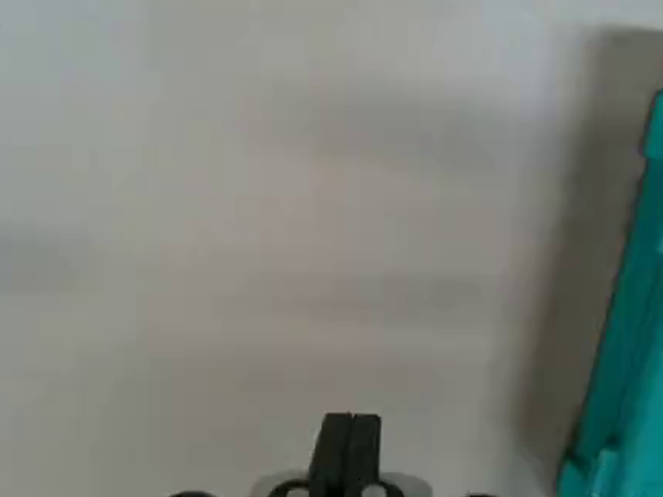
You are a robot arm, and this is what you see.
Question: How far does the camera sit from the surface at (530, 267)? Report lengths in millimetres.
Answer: around 346 millimetres

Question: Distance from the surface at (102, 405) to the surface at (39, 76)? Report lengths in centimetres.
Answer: around 17.2 centimetres

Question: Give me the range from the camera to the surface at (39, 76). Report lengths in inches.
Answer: around 10.9 inches

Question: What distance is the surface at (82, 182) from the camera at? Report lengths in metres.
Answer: around 0.295 metres

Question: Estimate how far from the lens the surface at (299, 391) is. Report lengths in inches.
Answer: around 13.8 inches

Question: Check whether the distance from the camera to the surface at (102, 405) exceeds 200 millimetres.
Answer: yes

